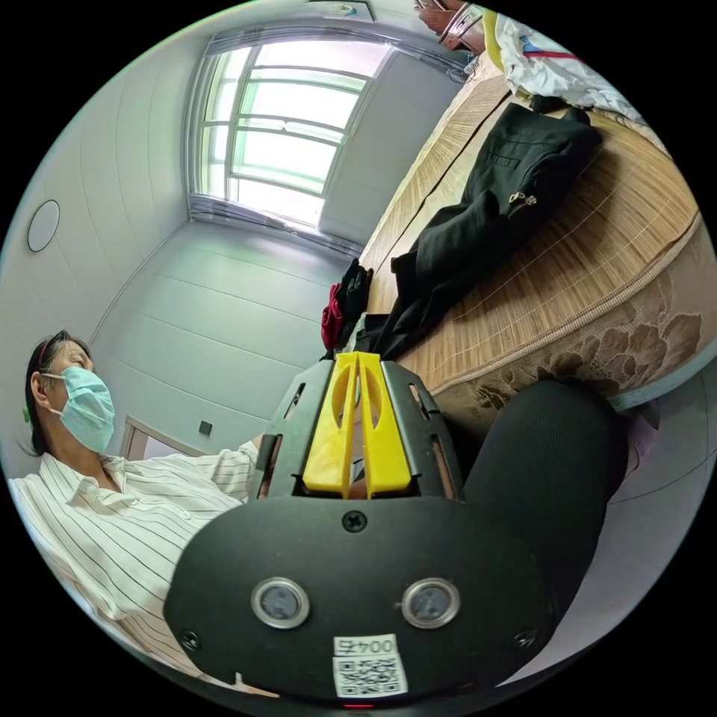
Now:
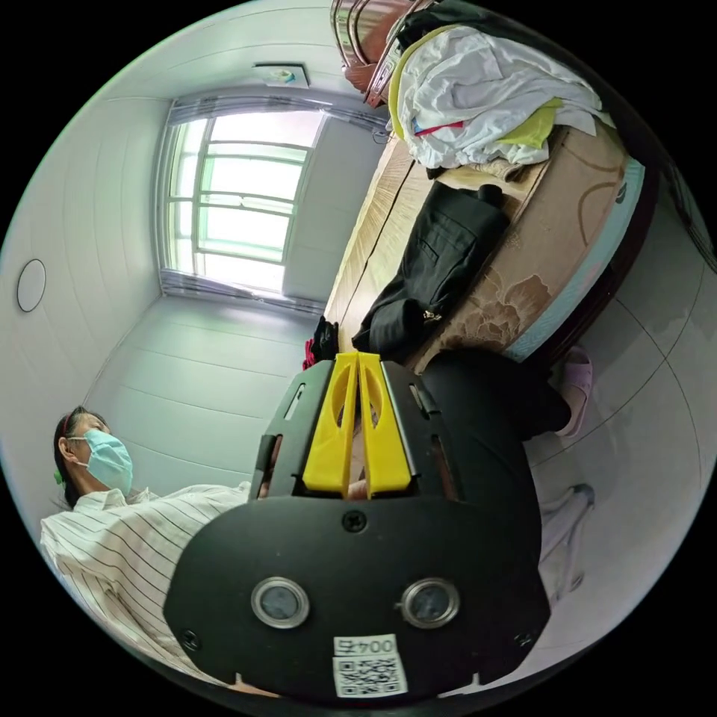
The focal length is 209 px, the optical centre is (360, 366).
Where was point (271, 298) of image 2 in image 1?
[305, 232]
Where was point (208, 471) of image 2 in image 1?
[211, 407]
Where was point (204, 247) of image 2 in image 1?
[238, 172]
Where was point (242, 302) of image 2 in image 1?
[273, 233]
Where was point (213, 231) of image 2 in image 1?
[250, 156]
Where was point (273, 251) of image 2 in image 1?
[314, 181]
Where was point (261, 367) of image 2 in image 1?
[282, 305]
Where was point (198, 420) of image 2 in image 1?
[208, 353]
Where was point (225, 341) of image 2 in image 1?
[249, 272]
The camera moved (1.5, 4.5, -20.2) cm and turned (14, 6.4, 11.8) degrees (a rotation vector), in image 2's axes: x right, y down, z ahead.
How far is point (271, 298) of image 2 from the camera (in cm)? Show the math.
Match in image 1: (305, 232)
Lens distortion: too large to triangulate
Depth ≈ 280.2 cm
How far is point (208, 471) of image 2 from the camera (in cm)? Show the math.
Match in image 1: (211, 407)
Lens distortion: too large to triangulate
Depth ≈ 147.1 cm
